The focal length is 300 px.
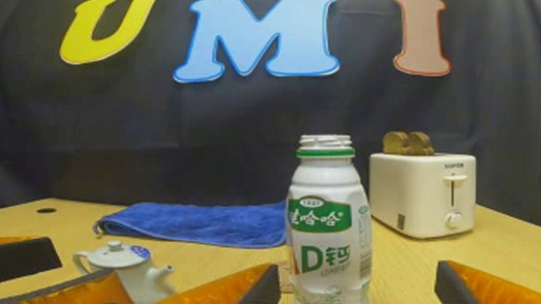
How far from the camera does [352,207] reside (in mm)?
190

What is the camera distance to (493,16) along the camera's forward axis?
1.763ft

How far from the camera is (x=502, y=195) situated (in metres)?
0.539

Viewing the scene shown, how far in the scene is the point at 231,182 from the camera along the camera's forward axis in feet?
2.144

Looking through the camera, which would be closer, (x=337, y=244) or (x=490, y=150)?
(x=337, y=244)

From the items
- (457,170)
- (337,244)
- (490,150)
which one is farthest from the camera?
(490,150)

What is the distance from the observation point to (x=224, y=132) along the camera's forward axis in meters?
0.650

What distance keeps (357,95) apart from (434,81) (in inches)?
7.59

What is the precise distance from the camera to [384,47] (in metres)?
0.594

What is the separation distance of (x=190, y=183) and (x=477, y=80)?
752 millimetres

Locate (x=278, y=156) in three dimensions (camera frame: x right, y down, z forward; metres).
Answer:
(0.016, 0.010, 0.635)

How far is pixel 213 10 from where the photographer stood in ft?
2.137

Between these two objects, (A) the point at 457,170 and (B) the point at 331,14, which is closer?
(A) the point at 457,170

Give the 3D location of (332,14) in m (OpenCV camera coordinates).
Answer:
(0.126, -0.377, 0.613)

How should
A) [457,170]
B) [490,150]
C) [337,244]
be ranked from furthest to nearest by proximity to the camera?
[490,150] > [457,170] > [337,244]

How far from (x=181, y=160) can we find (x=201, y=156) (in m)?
0.055

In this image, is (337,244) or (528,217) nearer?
(337,244)

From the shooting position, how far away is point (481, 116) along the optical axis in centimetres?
56.3

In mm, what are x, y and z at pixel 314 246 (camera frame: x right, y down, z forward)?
(28, 73, 191)

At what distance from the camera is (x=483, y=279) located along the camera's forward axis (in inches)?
3.66

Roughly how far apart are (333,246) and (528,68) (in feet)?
2.568

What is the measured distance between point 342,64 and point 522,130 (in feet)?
1.615

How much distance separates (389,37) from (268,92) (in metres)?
0.316
